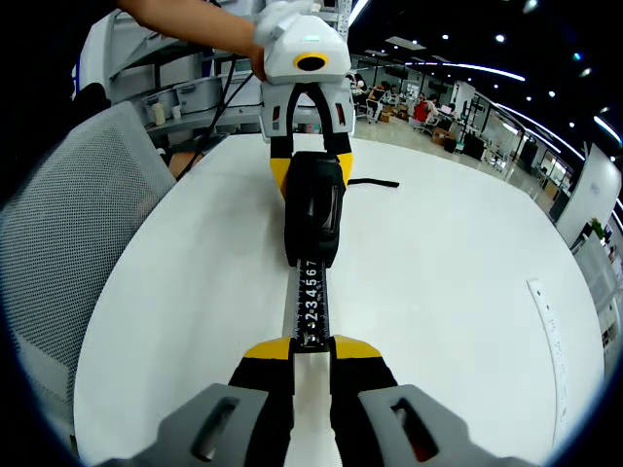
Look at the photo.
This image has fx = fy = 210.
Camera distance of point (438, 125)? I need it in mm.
3460 millimetres
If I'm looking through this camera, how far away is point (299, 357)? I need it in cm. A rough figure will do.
13 centimetres
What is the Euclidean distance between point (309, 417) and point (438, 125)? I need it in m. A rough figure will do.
5.11 metres
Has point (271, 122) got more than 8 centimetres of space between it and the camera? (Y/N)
Y
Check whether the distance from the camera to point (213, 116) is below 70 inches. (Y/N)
Y
